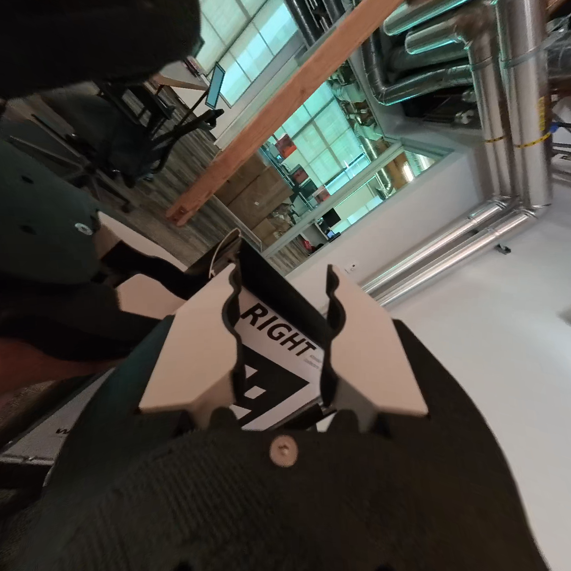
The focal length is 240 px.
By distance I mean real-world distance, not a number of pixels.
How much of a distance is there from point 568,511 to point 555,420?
1.302 feet

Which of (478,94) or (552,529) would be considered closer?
(552,529)

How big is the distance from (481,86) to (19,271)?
2.405 m

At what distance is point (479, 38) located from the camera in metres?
1.414

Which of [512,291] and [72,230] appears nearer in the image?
[72,230]

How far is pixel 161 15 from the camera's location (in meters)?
0.052

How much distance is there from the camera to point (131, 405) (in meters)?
0.062

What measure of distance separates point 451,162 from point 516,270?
3.470 ft

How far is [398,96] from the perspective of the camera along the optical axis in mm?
2655

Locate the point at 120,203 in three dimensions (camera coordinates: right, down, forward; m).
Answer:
(-1.306, -0.648, 1.894)

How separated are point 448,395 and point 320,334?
15.5cm

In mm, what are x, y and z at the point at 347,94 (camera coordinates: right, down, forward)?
(1137, -3486, 4370)

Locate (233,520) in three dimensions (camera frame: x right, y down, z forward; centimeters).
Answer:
(-0.9, 4.0, 4.1)

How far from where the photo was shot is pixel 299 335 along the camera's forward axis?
21.5 centimetres

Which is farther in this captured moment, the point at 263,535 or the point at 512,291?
the point at 512,291

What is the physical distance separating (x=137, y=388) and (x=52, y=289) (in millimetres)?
40

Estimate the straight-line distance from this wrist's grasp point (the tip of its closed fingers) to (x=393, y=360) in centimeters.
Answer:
9.3

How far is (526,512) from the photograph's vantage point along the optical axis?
1.189m

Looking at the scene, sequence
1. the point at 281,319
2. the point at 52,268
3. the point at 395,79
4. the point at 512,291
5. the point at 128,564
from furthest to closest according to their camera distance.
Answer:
the point at 395,79
the point at 512,291
the point at 281,319
the point at 52,268
the point at 128,564

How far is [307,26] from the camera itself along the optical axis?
433.1cm

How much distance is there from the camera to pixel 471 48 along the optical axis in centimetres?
147.0

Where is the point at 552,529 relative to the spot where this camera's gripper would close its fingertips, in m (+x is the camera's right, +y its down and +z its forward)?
(1.248, 1.156, 0.969)

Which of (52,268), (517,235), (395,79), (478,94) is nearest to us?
(52,268)

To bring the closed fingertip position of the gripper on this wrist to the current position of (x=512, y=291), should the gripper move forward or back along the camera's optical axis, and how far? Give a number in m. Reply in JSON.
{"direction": "forward", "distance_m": 1.646}

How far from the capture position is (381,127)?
11.003 feet

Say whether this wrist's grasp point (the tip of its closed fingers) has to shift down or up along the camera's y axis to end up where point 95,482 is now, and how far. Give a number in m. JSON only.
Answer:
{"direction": "down", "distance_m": 0.054}
